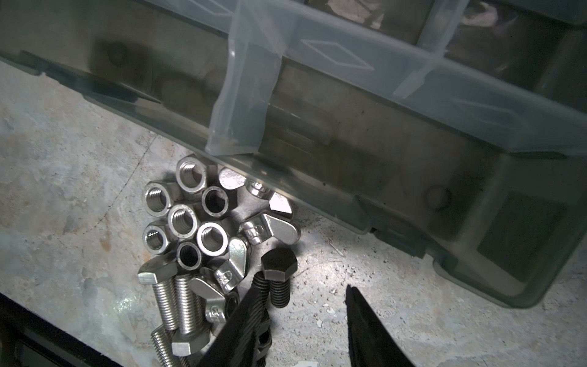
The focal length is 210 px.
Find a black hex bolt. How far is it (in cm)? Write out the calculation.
Location: (280, 260)
Edge pixels: (276, 248), (287, 304)
Span in pixels = √((287 - 276)² + (304 - 248)²) = 57 px
Actual span ≈ 3.7 cm
Depth = focal length × actual span / span in pixels = 210 × 3.7 / 57 = 13.6 cm
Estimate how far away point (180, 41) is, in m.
0.143
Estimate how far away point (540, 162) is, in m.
0.099
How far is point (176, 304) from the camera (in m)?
0.149
